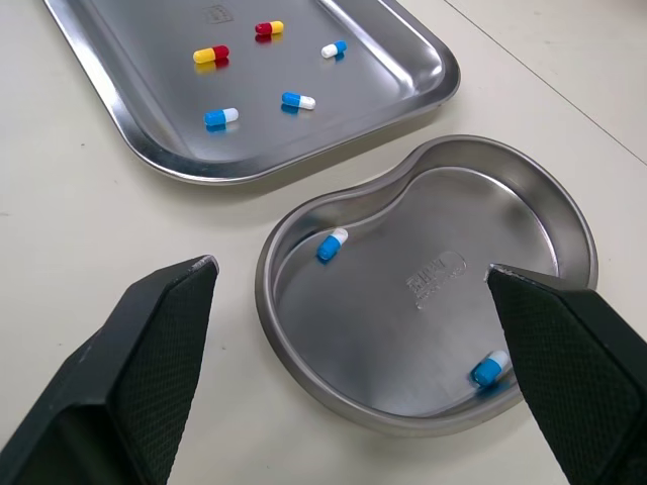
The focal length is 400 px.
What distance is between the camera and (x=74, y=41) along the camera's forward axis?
0.663ft

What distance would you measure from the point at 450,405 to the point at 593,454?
104 millimetres

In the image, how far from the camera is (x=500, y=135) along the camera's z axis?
0.851 ft

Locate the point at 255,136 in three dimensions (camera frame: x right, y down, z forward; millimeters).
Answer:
(-40, -61, 222)

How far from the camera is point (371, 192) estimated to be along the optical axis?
18.8 centimetres

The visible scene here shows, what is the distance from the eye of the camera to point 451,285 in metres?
0.196

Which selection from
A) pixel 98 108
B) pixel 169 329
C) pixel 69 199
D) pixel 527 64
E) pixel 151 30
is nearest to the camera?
pixel 169 329

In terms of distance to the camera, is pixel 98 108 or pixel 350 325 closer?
pixel 350 325

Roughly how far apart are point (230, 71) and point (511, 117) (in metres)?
0.191

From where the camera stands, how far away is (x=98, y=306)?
0.537 feet

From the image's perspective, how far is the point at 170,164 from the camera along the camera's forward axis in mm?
173

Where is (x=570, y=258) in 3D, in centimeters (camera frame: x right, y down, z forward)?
(13.1, 0.7, 20.9)

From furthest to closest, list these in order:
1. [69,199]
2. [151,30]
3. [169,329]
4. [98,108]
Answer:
[151,30] > [98,108] > [69,199] > [169,329]

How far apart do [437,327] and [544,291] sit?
0.356 feet

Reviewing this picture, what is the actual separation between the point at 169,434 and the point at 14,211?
16.5cm

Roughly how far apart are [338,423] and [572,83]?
0.316m

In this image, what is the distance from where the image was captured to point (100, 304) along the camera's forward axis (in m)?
0.164

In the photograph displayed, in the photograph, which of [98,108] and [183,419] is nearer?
[183,419]

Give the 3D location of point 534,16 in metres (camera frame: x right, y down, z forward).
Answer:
(0.187, -0.206, 0.350)

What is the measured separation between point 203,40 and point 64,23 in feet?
0.257

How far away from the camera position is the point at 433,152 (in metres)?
0.211

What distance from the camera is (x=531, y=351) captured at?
0.083 m

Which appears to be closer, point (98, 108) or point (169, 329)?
point (169, 329)
